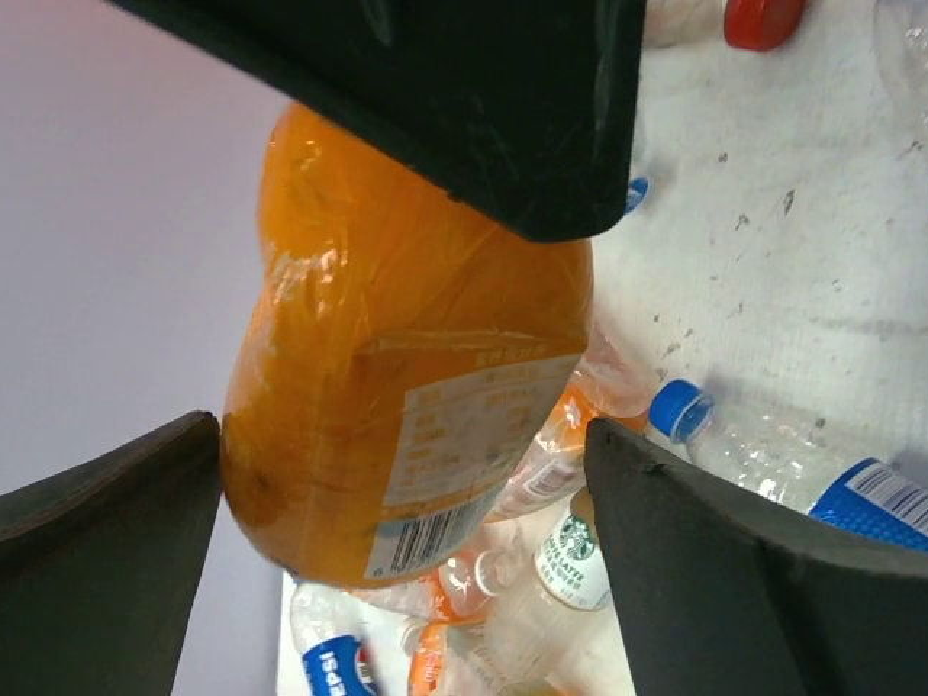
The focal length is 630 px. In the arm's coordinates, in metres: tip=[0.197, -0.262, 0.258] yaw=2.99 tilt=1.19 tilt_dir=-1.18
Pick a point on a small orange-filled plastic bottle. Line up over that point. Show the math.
Small orange-filled plastic bottle: pixel (415, 341)
Where the gripper would land: (821, 404)
Error right in the image ≈ 0.051 m (as if seen from straight overhead; perspective puts the point's pixel left of the landing spot)
Error up in the image ≈ 0.017 m
Image right, in the arm's axes = (cos(yaw), sin(yaw)) = (cos(2.99), sin(2.99)) = (-0.989, 0.151)
Image up, in the arm's axes = (-sin(yaw), cos(yaw)) = (-0.151, -0.989)
Move = error right · image right + error up · image up = 0.051 · (-0.989, 0.151) + 0.017 · (-0.151, -0.989) = (-0.053, -0.009) m
Target = tip + move = (0.197, -0.262) + (-0.053, -0.009) = (0.144, -0.271) m
Distance to move = √((-0.053)² + (-0.009)²) = 0.054 m
Already lined up (within 0.02 m)? 0.054 ≥ 0.02, so no
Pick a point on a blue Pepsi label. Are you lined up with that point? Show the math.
Blue Pepsi label: pixel (872, 503)
Where the gripper would land: (821, 404)
Error right in the image ≈ 0.035 m
Error up in the image ≈ -0.036 m
Image right, in the arm's axes = (cos(yaw), sin(yaw)) = (cos(2.99), sin(2.99)) = (-0.989, 0.151)
Image up, in the arm's axes = (-sin(yaw), cos(yaw)) = (-0.151, -0.989)
Move = error right · image right + error up · image up = 0.035 · (-0.989, 0.151) + (-0.036) · (-0.151, -0.989) = (-0.029, 0.041) m
Target = tip + move = (0.197, -0.262) + (-0.029, 0.041) = (0.168, -0.221) m
Distance to move = √((-0.029)² + 0.041²) = 0.050 m
Lined up (within 0.02 m)? 0.050 ≥ 0.02, so no
